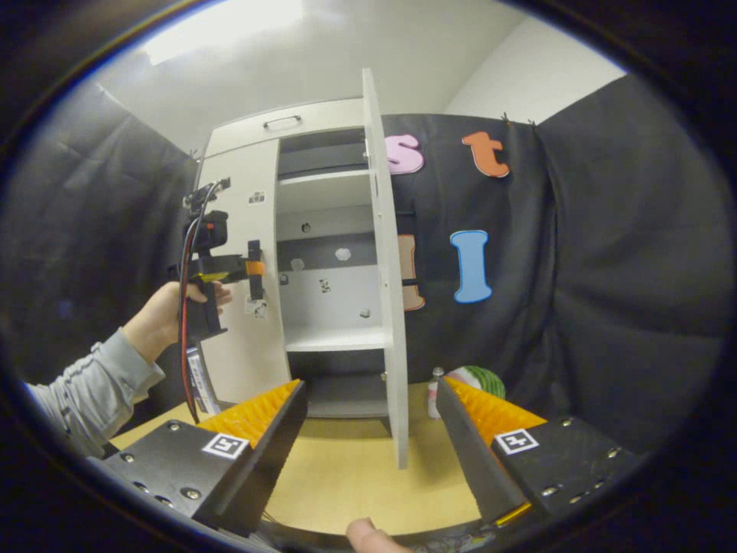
<question>Say the depth of the point at column 556, row 193.</question>
<answer>0.759 metres.</answer>
<question>Say the depth of the point at column 226, row 148.</question>
<answer>0.545 metres.</answer>
<question>Say the depth of the point at column 190, row 138.</question>
<answer>1.182 metres.</answer>
<question>Say the depth of the point at column 239, row 295.</question>
<answer>0.546 metres.</answer>
<question>Say the depth of the point at column 340, row 247.</question>
<answer>0.836 metres.</answer>
